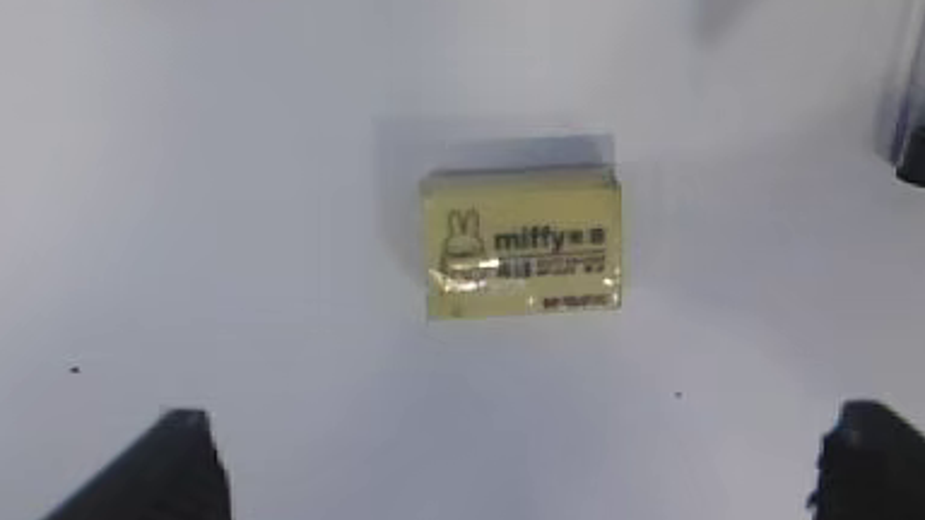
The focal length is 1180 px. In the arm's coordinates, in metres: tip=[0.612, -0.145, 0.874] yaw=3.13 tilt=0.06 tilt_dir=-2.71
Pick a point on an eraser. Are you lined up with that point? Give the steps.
Eraser: at (516, 239)
Going straight down, the gripper lands at: (488, 194)
Error right in the picture ≈ 0.004 m
Error up in the picture ≈ -0.007 m
Picture right, in the arm's axes = (cos(yaw), sin(yaw)) = (cos(3.13), sin(3.13)) = (-1.000, 0.012)
Picture up, in the arm's axes = (-sin(yaw), cos(yaw)) = (-0.012, -1.000)
Move = error right * picture right + error up * picture up = 0.004 * (-1.000, 0.012) + (-0.007) * (-0.012, -1.000) = (-0.004, 0.007) m
Target = tip + move = (0.612, -0.145) + (-0.004, 0.007) = (0.608, -0.138) m
Distance to move = sqrt((-0.004)^2 + 0.007^2) = 0.008 m
Lined up (within 0.02 m)? 0.008 < 0.02, so yes
